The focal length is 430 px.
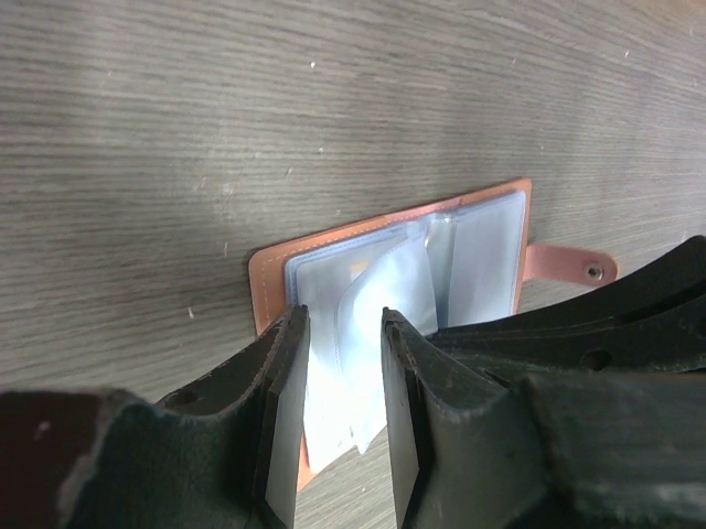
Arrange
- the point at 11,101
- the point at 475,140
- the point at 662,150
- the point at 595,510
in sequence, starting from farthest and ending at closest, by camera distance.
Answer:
the point at 662,150 → the point at 475,140 → the point at 11,101 → the point at 595,510

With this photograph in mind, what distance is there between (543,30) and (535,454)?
8.48 inches

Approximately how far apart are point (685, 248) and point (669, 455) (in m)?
0.145

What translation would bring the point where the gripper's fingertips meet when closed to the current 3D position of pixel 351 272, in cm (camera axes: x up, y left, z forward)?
(1.6, -0.2, 1.6)

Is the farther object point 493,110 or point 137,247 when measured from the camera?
point 493,110

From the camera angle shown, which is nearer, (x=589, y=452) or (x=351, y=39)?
(x=589, y=452)

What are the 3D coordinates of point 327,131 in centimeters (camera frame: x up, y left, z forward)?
(4.5, 0.9, 14.3)

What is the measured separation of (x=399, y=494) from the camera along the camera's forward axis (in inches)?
3.77

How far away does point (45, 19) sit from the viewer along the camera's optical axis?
0.092 metres

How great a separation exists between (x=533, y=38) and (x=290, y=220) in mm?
143

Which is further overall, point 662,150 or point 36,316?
point 662,150

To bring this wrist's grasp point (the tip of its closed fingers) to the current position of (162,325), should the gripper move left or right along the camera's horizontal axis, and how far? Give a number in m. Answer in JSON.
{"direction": "left", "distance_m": 0.053}

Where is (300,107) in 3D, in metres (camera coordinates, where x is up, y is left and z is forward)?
(0.050, 0.017, 0.134)

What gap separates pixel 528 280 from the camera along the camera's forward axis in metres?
0.258

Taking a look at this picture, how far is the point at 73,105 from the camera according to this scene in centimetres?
9.9

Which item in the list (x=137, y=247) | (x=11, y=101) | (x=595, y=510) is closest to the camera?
(x=595, y=510)

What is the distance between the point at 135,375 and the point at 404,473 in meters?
0.085

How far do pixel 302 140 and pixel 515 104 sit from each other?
116mm

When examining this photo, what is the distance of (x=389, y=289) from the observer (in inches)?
6.98

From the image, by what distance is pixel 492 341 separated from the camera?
170 millimetres

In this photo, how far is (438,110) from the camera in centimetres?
17.1

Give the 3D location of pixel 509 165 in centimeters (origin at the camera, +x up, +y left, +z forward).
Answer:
(5.0, -7.6, 21.2)

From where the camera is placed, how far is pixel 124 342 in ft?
0.402

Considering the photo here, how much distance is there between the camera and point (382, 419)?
0.677 ft

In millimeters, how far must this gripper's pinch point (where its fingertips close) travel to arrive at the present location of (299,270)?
23

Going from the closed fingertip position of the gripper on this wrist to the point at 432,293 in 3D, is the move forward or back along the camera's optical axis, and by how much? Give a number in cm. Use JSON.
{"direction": "forward", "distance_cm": 4.4}

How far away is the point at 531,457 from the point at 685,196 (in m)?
0.475
